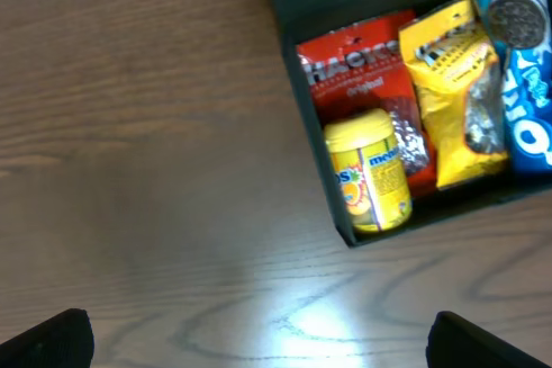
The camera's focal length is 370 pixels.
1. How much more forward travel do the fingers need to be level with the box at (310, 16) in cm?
About 24.0 centimetres along the axis.
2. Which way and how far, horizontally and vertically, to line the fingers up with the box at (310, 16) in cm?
Shift 4.1 centimetres to the right and 7.6 centimetres up.
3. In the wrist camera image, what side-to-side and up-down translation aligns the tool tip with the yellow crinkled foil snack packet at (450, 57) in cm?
Shift 15.8 centimetres to the right and 4.6 centimetres up.
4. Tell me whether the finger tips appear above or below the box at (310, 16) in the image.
The finger tips appear below the box at (310, 16) in the image.
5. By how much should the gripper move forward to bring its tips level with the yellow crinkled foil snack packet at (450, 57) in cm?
About 24.6 centimetres along the axis.
